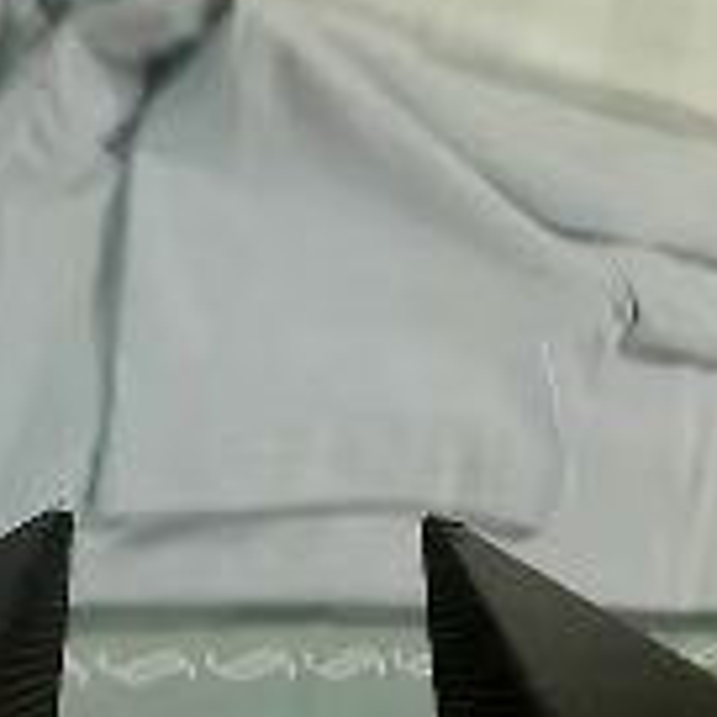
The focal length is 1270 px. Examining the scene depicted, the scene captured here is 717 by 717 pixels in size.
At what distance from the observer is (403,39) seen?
382mm

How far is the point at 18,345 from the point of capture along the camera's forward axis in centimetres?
32.2

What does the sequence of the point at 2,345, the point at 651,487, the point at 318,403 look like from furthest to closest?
the point at 651,487
the point at 318,403
the point at 2,345

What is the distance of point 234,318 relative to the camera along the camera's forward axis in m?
0.359

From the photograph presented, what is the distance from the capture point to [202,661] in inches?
14.36

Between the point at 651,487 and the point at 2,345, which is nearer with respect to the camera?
the point at 2,345

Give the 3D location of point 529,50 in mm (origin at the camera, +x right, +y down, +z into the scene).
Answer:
(55, -99, 411)

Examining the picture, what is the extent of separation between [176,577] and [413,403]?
0.310 feet

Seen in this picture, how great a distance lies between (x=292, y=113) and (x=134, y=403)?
0.095m

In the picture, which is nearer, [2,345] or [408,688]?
[2,345]

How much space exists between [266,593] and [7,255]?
0.419ft

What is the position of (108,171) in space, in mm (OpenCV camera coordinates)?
(-66, -50, 331)

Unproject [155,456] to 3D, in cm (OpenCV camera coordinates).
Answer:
(-5.6, 2.7, 34.9)

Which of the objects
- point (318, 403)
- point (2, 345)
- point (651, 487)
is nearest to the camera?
point (2, 345)

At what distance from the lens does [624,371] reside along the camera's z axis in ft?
1.492

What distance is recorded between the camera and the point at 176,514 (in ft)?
1.163

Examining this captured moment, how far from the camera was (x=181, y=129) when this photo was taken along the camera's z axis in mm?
342

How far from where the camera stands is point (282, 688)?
1.253 ft

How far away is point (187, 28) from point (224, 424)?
0.361 ft

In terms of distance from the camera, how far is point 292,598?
1.250 feet

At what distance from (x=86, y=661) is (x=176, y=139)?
145 mm
